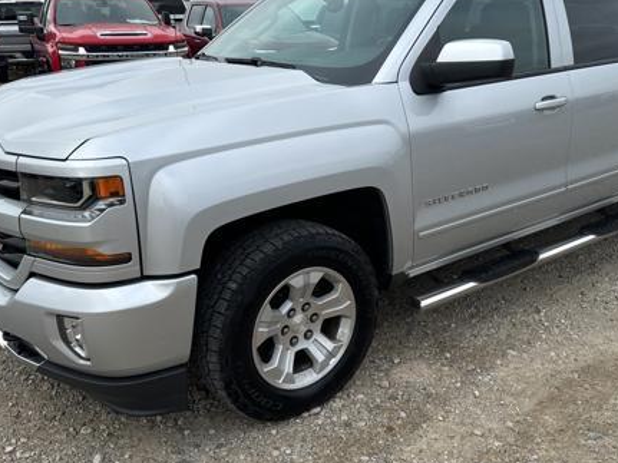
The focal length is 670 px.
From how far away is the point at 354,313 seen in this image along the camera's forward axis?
2853 mm

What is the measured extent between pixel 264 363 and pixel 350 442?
1.55ft

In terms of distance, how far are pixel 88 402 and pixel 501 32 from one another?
2.60 m

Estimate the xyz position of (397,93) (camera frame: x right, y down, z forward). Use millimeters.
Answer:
(372, -575, 2767)

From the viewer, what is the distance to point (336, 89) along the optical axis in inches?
106

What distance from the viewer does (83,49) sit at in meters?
9.67

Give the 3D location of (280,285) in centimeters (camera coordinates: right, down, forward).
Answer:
(-11, 21, 257)

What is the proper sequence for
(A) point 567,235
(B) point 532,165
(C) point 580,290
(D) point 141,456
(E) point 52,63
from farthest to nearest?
(E) point 52,63 → (A) point 567,235 → (C) point 580,290 → (B) point 532,165 → (D) point 141,456

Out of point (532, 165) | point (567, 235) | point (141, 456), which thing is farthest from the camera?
point (567, 235)

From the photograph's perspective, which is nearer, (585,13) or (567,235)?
(585,13)

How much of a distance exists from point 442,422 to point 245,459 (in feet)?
2.71

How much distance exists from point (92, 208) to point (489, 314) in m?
2.35

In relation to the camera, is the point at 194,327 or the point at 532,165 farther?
the point at 532,165

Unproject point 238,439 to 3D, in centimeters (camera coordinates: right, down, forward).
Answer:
(-28, 84, 277)

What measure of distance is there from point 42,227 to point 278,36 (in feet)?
5.70

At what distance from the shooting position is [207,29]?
6.59 meters

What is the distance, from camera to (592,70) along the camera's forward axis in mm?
3525

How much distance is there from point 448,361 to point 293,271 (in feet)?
3.69

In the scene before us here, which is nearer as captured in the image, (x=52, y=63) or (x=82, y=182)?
(x=82, y=182)

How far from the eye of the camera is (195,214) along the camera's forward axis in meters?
2.26

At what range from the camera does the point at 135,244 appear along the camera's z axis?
2.24 metres

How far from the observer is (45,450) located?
2.75 meters

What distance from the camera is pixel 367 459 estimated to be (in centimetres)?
262
